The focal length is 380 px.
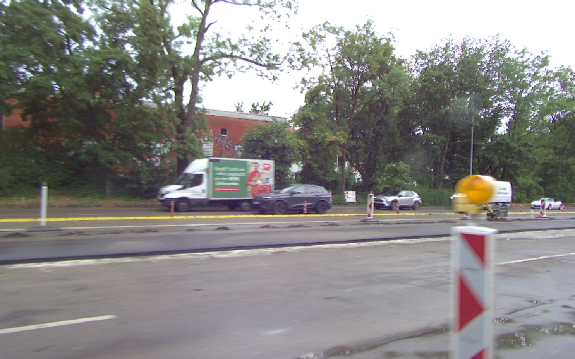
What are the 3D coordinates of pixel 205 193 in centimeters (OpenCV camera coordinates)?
(-457, 73, 2084)

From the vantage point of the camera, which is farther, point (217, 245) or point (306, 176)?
point (306, 176)

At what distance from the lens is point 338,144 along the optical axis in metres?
38.0

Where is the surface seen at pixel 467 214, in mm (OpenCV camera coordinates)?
(10230, 1903, 22188)

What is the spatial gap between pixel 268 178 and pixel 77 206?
415 inches

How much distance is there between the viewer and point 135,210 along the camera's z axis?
58.3 ft

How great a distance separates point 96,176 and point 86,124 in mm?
3231

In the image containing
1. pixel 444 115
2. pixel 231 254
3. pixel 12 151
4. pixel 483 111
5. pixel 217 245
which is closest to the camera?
pixel 231 254

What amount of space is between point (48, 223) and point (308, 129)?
74.9 feet

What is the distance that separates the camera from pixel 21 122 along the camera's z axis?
21.8 m

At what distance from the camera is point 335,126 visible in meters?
30.3

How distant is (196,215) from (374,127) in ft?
73.6

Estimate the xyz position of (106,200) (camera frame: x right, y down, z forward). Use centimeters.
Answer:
(-1016, 113, 2087)

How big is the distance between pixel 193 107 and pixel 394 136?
67.2 ft

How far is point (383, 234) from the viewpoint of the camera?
41.4ft

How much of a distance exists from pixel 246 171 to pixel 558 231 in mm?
15066

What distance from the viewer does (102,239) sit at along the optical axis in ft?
29.3

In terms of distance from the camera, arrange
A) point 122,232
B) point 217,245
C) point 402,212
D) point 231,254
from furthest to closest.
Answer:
point 402,212 > point 122,232 > point 217,245 > point 231,254

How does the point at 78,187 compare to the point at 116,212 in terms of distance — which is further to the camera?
the point at 78,187

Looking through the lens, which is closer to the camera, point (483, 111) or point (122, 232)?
point (122, 232)

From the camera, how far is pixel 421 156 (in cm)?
3773

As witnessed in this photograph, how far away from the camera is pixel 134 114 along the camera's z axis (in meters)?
22.4

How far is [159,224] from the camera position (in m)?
12.8
